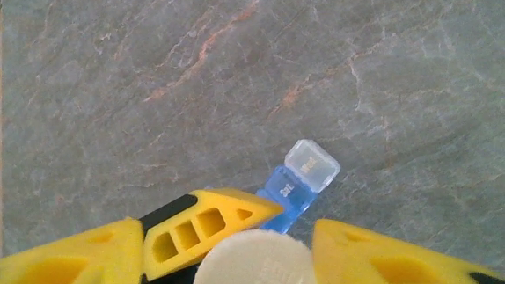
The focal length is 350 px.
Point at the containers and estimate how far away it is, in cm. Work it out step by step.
Location: (298, 182)
Opposite edges: (273, 172), (311, 204)
Apparent size = sqrt((311 - 273)^2 + (204 - 172)^2) = 50 px
Real size: about 4.0 cm
Depth = focal length * real size / apparent size = 350 * 4.0 / 50 = 28.0 cm
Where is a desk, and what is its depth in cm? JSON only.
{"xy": [206, 31], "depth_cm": 37.4}
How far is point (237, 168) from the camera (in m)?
0.34
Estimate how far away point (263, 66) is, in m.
0.33
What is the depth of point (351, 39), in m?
0.29
